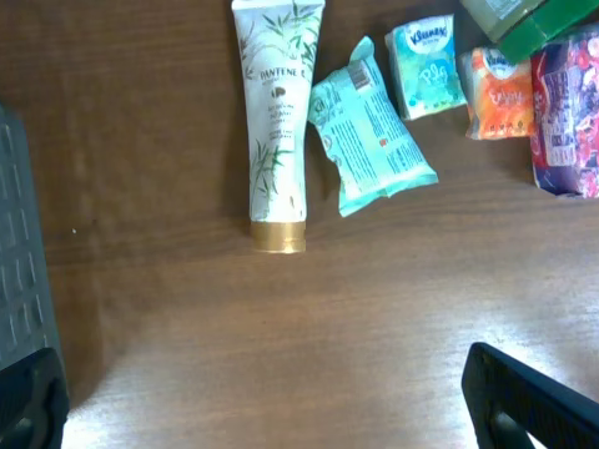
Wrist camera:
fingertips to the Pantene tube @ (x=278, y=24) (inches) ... 12.0
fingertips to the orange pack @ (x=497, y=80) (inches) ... 13.4
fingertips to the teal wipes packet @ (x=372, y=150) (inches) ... 10.4
